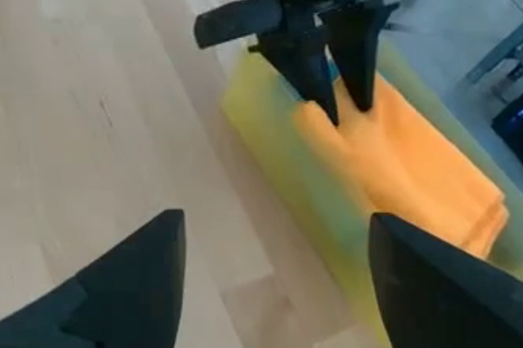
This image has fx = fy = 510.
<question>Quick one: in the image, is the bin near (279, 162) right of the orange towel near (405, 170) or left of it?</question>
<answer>left</answer>
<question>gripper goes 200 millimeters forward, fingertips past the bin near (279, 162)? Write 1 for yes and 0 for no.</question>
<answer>0</answer>
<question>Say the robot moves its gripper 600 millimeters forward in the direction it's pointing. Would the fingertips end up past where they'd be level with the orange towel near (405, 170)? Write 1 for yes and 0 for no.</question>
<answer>1</answer>
